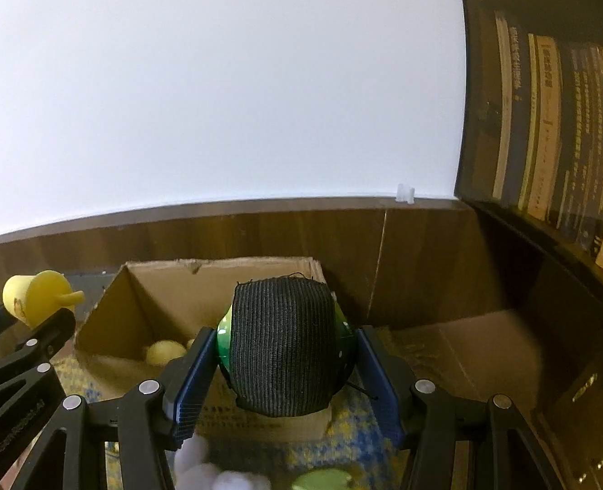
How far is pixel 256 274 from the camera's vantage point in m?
0.311

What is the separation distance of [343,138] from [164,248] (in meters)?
0.255

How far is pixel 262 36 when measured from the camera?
0.252 m

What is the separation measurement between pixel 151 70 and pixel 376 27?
0.274 meters

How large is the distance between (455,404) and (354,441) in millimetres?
256

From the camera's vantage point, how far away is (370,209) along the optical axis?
0.321 m

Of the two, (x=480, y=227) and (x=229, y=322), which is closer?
(x=229, y=322)

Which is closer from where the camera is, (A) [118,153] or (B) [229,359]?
(B) [229,359]

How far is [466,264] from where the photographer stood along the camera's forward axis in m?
0.384

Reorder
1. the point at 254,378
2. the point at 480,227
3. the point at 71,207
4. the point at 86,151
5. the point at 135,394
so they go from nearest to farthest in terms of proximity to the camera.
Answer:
the point at 135,394, the point at 254,378, the point at 86,151, the point at 71,207, the point at 480,227

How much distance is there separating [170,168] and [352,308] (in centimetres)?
30.8

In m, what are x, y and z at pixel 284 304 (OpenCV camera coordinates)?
(-0.006, 0.021, 0.095)

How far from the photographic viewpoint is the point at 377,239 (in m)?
0.341

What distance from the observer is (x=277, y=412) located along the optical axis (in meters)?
0.087

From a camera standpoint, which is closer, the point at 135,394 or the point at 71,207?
the point at 135,394

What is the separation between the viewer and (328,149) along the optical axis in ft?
1.077

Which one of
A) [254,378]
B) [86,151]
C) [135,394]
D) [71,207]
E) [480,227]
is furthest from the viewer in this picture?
[480,227]

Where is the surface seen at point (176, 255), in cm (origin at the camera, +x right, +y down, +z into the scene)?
(-15.0, 1.2, 31.3)

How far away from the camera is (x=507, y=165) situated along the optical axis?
304 mm

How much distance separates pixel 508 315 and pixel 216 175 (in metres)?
0.584

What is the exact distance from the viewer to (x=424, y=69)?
0.290 meters

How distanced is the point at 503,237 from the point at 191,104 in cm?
48.9

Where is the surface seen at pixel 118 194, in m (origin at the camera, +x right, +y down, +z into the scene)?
(-0.238, -0.070, 0.307)
